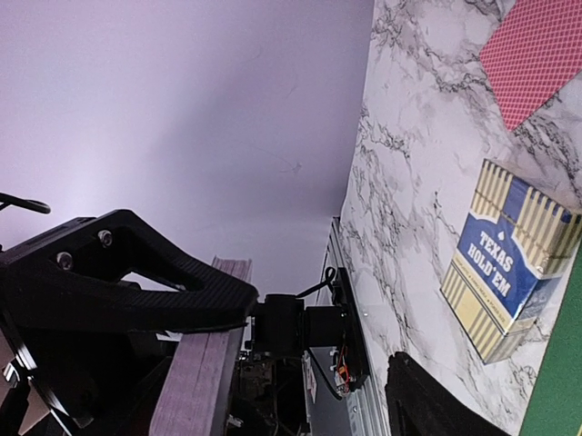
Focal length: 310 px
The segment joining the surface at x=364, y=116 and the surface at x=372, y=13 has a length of 162 millimeters.
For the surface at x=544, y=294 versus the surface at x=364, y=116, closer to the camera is the surface at x=544, y=294.
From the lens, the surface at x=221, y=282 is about 91 millimeters away.
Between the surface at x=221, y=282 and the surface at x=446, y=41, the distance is 240 millimeters.
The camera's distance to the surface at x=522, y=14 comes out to 113 millimeters.
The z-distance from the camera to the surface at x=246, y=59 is 423 millimeters.
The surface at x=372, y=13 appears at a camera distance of 381 millimeters.
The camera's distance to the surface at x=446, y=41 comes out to 198 millimeters.
